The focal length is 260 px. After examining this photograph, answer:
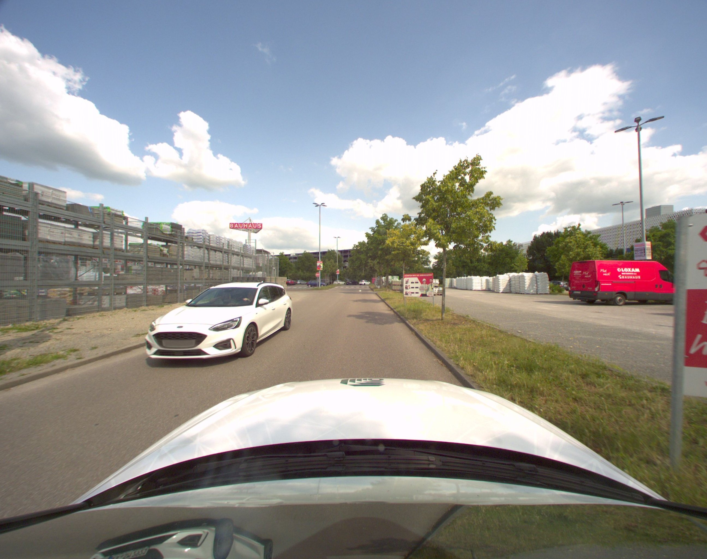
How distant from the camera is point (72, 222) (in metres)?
9.48

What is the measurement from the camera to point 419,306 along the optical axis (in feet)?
37.7

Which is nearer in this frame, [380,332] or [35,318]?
[380,332]

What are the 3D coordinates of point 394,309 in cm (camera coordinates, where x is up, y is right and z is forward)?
(-145, 168, 1243)

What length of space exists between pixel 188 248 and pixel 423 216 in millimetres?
15415

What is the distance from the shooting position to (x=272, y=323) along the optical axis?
21.8 feet

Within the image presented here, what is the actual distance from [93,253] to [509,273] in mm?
33533

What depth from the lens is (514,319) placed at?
9353mm

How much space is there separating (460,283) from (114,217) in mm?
39892

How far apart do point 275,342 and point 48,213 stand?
32.2 ft

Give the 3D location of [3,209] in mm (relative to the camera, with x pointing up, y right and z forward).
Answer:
(2222, -11662, 8685)

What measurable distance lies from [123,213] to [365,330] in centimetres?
1258

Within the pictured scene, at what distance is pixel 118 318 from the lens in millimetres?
9332

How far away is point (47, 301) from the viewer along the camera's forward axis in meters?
8.94

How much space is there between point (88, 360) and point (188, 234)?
15.5 meters

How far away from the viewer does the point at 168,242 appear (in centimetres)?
1643

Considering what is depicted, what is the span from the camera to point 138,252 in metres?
13.5

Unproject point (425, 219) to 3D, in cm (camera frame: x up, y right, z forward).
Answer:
(178, 206, 813)

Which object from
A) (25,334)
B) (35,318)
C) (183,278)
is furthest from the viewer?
(183,278)

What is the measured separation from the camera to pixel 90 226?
11.5m

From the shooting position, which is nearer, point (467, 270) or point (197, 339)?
point (197, 339)

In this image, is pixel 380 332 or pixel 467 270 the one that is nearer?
pixel 380 332

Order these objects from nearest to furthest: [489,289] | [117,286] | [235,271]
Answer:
1. [117,286]
2. [235,271]
3. [489,289]
